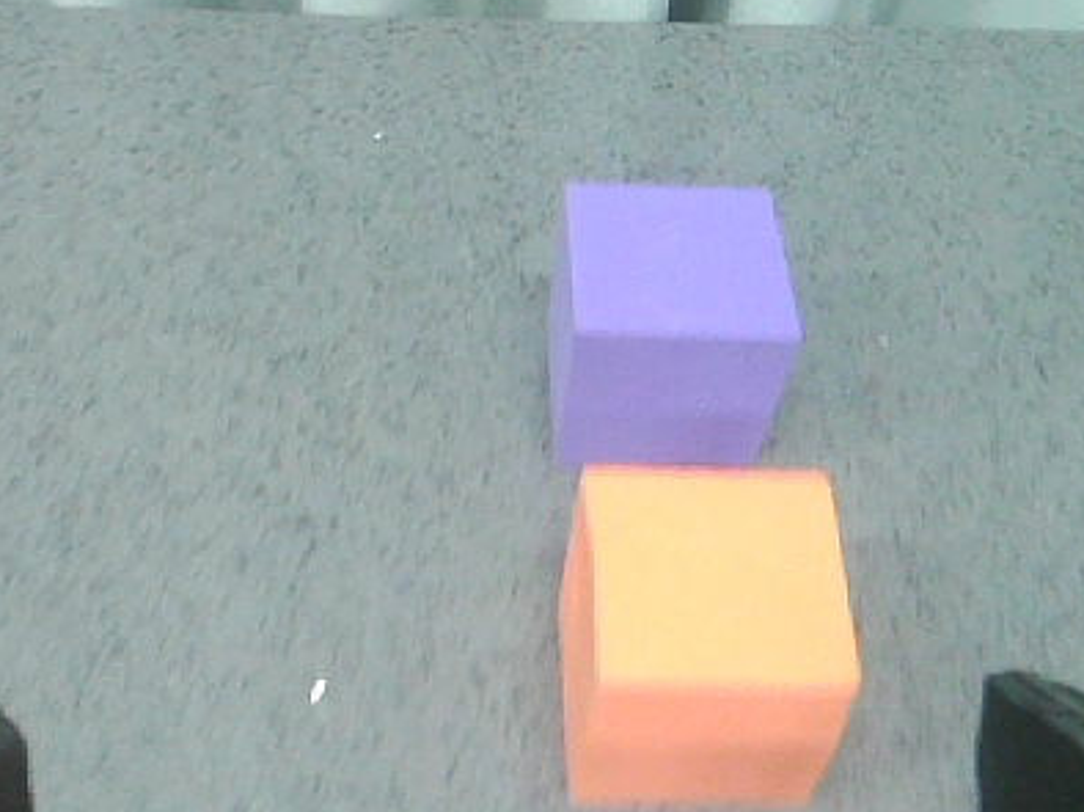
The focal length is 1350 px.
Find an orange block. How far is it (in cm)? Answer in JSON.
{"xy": [708, 645], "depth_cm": 29.2}
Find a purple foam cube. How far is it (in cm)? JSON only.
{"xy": [678, 334], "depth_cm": 35.5}
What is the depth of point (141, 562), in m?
0.37
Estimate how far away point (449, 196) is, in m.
0.47
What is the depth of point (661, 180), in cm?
48.3
